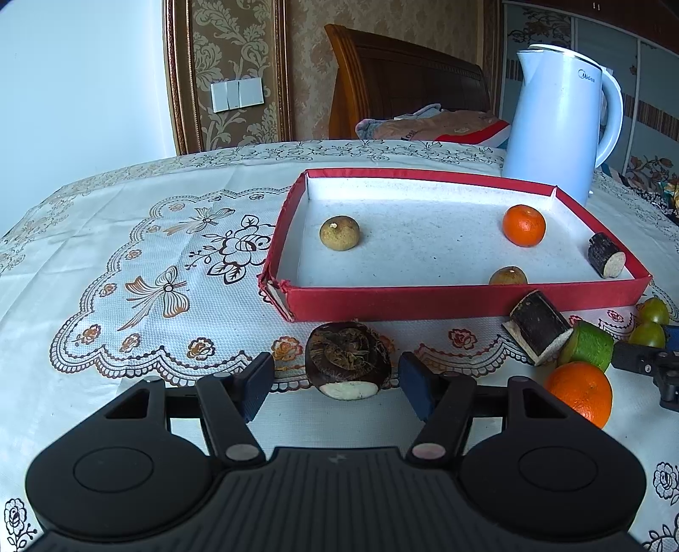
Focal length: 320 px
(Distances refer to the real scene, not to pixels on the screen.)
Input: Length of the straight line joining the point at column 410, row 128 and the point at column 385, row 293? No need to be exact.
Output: My estimate is 105 cm.
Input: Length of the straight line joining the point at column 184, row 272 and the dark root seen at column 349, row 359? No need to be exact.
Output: My estimate is 16 cm.
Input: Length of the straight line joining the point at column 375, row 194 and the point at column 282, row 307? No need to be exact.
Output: My estimate is 20 cm.
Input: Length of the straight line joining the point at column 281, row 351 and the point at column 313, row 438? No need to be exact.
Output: My estimate is 6 cm.
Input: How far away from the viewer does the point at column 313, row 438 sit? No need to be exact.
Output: I'd say 14 cm.
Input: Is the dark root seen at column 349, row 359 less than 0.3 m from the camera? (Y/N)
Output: Y
